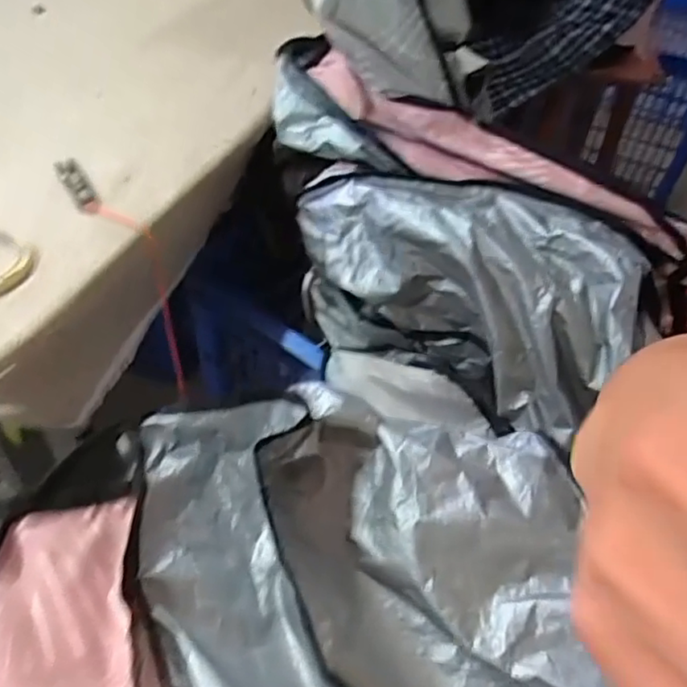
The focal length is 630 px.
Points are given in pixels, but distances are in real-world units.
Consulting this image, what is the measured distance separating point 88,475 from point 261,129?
494 millimetres

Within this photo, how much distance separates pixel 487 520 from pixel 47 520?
275 millimetres

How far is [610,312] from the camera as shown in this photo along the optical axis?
56.6 cm

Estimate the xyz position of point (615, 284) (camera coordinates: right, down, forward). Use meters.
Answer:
(0.243, -0.053, 0.564)

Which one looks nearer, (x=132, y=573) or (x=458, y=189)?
(x=132, y=573)

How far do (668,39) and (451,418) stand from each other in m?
2.131

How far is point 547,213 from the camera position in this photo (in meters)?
0.624

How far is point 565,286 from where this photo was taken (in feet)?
1.946

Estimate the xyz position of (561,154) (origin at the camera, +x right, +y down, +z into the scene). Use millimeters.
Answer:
(652, -563, 1881)

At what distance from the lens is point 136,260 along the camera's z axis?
613 mm

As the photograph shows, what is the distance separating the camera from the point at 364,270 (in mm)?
644

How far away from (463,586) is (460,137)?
472 millimetres

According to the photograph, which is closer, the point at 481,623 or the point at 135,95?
the point at 481,623

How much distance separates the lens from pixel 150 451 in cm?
43.4

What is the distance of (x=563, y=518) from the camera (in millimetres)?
440

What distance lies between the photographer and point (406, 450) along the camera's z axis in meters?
0.444

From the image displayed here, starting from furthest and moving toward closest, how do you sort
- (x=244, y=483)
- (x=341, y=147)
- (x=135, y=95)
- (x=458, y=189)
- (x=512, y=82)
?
(x=512, y=82)
(x=135, y=95)
(x=341, y=147)
(x=458, y=189)
(x=244, y=483)

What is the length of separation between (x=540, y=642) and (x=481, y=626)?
0.118 ft

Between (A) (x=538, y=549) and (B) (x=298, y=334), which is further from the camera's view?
(B) (x=298, y=334)

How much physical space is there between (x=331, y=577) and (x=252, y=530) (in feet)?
0.203

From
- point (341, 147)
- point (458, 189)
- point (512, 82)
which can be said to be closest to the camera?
point (458, 189)

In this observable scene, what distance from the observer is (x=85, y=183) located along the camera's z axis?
651 millimetres

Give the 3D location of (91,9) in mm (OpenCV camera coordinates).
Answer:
(-398, -528, 996)
